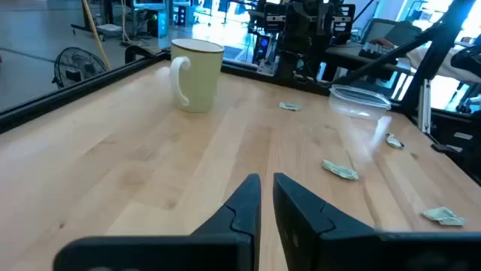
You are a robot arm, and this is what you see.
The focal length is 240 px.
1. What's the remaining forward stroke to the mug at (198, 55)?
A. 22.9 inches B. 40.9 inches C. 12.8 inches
C
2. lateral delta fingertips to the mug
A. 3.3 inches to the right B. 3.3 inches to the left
B
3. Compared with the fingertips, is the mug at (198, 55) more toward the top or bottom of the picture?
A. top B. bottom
A
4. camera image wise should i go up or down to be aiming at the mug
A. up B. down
A
